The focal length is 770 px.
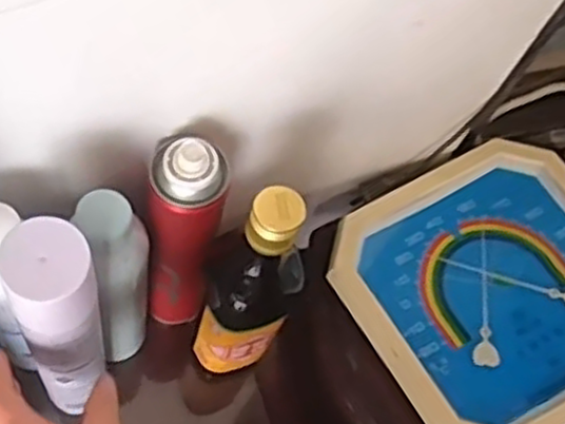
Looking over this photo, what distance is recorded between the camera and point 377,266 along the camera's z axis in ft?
2.055

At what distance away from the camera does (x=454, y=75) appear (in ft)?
1.916

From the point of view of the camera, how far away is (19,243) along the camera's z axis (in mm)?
402

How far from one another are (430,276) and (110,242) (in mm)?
273

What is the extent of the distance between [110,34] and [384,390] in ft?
1.133

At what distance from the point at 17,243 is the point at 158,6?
15.6 cm

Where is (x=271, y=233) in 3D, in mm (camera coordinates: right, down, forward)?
(-9, 13, 463)

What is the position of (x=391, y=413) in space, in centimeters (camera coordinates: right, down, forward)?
(7.9, 15.5, 60.9)

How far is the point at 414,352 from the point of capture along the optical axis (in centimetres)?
60.2

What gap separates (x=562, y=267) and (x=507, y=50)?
0.192 metres

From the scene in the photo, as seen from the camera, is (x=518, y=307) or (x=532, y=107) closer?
(x=518, y=307)

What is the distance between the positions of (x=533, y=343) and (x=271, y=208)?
272 millimetres

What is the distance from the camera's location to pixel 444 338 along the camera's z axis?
0.616 m

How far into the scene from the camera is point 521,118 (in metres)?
0.804

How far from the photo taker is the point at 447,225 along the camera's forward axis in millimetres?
655

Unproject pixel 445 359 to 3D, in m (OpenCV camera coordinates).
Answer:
(0.116, 0.111, 0.607)

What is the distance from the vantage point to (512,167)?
689 millimetres

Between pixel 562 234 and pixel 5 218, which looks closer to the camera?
pixel 5 218

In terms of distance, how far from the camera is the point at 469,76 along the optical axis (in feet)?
1.922

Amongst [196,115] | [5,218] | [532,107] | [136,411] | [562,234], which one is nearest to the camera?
[5,218]

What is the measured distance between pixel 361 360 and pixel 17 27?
0.372 meters

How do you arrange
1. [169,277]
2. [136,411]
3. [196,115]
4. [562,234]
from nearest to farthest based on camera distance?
[196,115]
[169,277]
[562,234]
[136,411]
